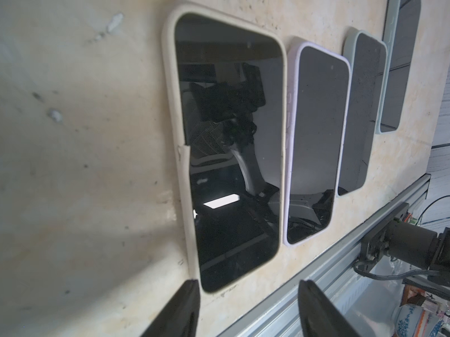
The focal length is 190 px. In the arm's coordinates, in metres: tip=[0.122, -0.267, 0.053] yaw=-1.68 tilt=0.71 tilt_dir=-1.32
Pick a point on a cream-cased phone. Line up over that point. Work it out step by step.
Cream-cased phone: pixel (230, 146)
Spot straight below the gripper: (212, 253)
Offset right in the image ≈ 0.015 m
Offset up in the image ≈ 0.060 m
Image right, in the arm's axes = (cos(yaw), sin(yaw)) = (cos(-1.68), sin(-1.68)) = (-0.109, -0.994)
Image up, in the arm's axes = (-sin(yaw), cos(yaw)) = (0.994, -0.109)
Move = offset right · image right + offset up · image up = 0.015 · (-0.109, -0.994) + 0.060 · (0.994, -0.109) = (0.058, -0.021) m
Target = tip + move = (0.122, -0.267) + (0.058, -0.021) = (0.180, -0.288) m
Distance to move = √(0.058² + (-0.021)²) = 0.062 m
Lined up to begin with (within 0.02 m)? 0.062 ≥ 0.02, so no
